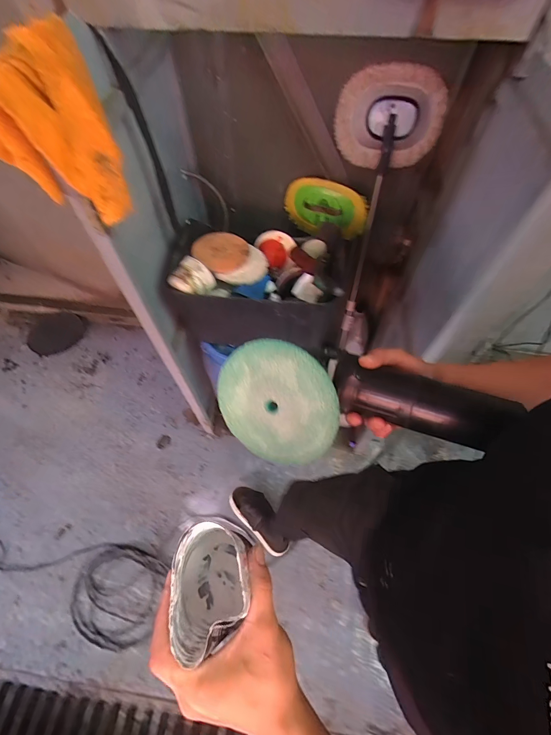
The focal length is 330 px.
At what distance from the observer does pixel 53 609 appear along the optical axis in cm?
106.7

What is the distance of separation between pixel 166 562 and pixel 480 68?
151.7 centimetres

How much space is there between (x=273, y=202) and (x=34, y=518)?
1.406 meters

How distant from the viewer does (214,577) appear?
0.342 meters

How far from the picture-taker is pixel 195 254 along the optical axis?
828mm

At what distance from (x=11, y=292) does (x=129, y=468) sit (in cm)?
108.2

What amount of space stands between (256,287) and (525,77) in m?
0.607

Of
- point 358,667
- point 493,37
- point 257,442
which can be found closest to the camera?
point 257,442

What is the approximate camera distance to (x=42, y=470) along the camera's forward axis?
127.7 centimetres

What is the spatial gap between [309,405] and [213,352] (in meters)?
0.666

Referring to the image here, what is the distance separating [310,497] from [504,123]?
0.764 m

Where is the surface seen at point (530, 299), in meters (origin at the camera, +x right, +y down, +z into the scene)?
(0.856, -0.227, 1.099)

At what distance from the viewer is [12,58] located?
374mm

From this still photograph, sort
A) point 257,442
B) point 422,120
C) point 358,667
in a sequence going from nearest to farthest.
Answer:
1. point 257,442
2. point 422,120
3. point 358,667

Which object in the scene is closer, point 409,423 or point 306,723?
point 306,723

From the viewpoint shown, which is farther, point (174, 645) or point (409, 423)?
point (409, 423)

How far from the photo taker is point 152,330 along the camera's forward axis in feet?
2.521

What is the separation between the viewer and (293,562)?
1138 millimetres

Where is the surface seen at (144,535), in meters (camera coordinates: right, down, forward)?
(-0.469, 0.604, 1.174)

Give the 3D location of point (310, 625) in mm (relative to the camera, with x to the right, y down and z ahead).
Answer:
(110, 815, 1034)

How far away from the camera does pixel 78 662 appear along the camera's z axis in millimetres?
1005

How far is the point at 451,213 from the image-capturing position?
0.709 metres

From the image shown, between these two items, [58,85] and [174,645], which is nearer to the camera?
[174,645]
